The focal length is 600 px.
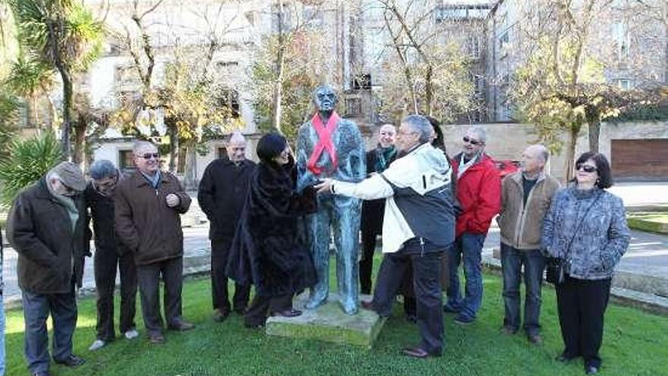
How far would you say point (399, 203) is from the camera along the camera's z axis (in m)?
4.50

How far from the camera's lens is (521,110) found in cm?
2667

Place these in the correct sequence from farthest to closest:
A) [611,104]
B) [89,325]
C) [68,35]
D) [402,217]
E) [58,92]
[58,92], [611,104], [68,35], [89,325], [402,217]

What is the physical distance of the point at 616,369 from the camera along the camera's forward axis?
4902mm

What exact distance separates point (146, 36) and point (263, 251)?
13.5 m

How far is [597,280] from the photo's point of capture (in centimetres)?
461

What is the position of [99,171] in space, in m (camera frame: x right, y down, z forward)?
(-2.02, -0.14, 5.15)

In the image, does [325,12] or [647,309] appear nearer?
[647,309]

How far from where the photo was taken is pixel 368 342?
4797 millimetres

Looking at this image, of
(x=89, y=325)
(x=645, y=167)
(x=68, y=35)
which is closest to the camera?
(x=89, y=325)

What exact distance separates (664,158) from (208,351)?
32.7 metres

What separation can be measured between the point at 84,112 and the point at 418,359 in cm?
1394

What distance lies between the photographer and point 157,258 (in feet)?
16.9

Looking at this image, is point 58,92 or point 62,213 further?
point 58,92

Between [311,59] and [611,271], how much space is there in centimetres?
2001

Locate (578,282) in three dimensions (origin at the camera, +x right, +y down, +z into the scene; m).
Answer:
(1.93, 0.75, 4.71)

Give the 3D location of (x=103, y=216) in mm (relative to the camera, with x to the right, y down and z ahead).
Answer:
(-2011, 252, 5219)

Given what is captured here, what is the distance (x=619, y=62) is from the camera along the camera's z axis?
1944 centimetres

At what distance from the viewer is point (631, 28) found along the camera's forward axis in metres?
16.3

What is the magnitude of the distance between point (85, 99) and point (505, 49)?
1982cm

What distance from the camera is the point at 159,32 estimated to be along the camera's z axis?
83.9ft

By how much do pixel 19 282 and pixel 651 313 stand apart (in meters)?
6.28

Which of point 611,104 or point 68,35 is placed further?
point 611,104
